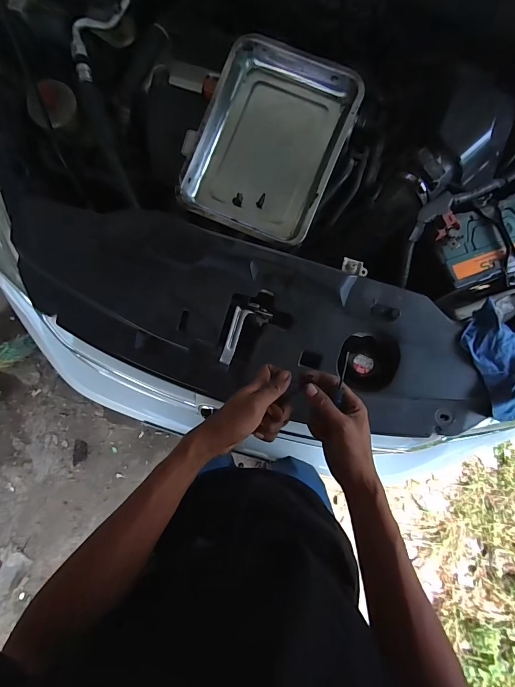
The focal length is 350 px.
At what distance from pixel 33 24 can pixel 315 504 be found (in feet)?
3.33

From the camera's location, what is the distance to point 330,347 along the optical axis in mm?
608

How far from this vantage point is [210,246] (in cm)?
59.6

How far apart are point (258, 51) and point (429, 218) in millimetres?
458

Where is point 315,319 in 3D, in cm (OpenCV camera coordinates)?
(10.1, -4.2, 60.6)

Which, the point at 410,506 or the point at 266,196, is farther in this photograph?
the point at 410,506

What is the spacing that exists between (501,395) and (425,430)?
0.14 m

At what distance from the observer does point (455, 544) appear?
1492 millimetres

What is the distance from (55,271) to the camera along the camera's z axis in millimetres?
621

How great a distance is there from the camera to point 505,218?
0.65 metres

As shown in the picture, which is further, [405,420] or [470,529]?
[470,529]

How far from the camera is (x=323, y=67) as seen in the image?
0.66m

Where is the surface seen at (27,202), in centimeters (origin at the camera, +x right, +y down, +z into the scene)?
(-39.4, -24.0, 60.1)

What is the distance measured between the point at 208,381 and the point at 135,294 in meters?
0.20

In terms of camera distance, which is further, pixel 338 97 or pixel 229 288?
pixel 338 97

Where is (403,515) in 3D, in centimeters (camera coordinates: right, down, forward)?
(63.2, 74.0, 151.4)

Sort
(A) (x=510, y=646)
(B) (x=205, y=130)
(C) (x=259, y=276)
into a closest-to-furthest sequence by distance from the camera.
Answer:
(C) (x=259, y=276), (B) (x=205, y=130), (A) (x=510, y=646)

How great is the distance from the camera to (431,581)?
1.50 meters

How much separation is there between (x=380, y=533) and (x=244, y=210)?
0.60 meters

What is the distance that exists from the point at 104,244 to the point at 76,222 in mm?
58

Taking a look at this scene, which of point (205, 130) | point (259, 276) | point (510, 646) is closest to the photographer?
point (259, 276)

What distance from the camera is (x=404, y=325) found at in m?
0.59

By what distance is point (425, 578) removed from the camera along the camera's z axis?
1.50 m
